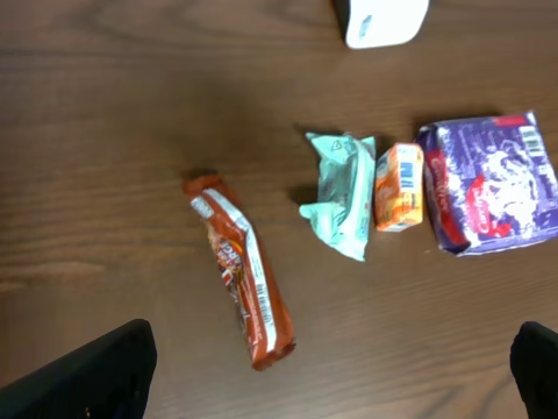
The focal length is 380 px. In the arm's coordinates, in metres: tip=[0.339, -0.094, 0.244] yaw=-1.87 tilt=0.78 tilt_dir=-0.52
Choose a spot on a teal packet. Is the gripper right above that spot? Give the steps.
Teal packet: at (340, 214)
Spot straight below the gripper: (271, 333)
Gap right in the image ≈ 0.053 m
Gap up in the image ≈ 0.098 m
Image right, in the arm's axes = (cos(yaw), sin(yaw)) = (cos(-1.87), sin(-1.87)) = (-0.295, -0.956)
Image up, in the arm's axes = (-sin(yaw), cos(yaw)) = (0.956, -0.295)
Move = gap right × image right + gap up × image up = 0.053 × (-0.295, -0.956) + 0.098 × (0.956, -0.295) = (0.078, -0.080) m
Goal = tip + move = (0.339, -0.094) + (0.078, -0.080) = (0.417, -0.174) m
Length of the move = √(0.078² + (-0.080)²) = 0.112 m
Lined up (within 0.02 m)? 0.112 ≥ 0.02, so no
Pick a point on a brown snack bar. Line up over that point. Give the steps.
Brown snack bar: at (238, 249)
Spot straight below the gripper: (271, 333)
Gap right in the image ≈ -0.030 m
Gap up in the image ≈ 0.067 m
Image right, in the arm's axes = (cos(yaw), sin(yaw)) = (cos(-1.87), sin(-1.87)) = (-0.295, -0.956)
Image up, in the arm's axes = (-sin(yaw), cos(yaw)) = (0.956, -0.295)
Move = gap right × image right + gap up × image up = -0.030 × (-0.295, -0.956) + 0.067 × (0.956, -0.295) = (0.073, 0.009) m
Goal = tip + move = (0.339, -0.094) + (0.073, 0.009) = (0.412, -0.085) m
Length of the move = √(0.073² + 0.009²) = 0.074 m
Lined up already (within 0.02 m)? 0.074 ≥ 0.02, so no
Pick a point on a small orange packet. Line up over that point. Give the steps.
Small orange packet: at (399, 186)
Spot straight below the gripper: (271, 333)
Gap right in the image ≈ 0.104 m
Gap up in the image ≈ 0.123 m
Image right, in the arm's axes = (cos(yaw), sin(yaw)) = (cos(-1.87), sin(-1.87)) = (-0.295, -0.956)
Image up, in the arm's axes = (-sin(yaw), cos(yaw)) = (0.956, -0.295)
Move = gap right × image right + gap up × image up = 0.104 × (-0.295, -0.956) + 0.123 × (0.956, -0.295) = (0.087, -0.136) m
Goal = tip + move = (0.339, -0.094) + (0.087, -0.136) = (0.426, -0.230) m
Length of the move = √(0.087² + (-0.136)²) = 0.161 m
Lined up already (within 0.02 m)? 0.161 ≥ 0.02, so no
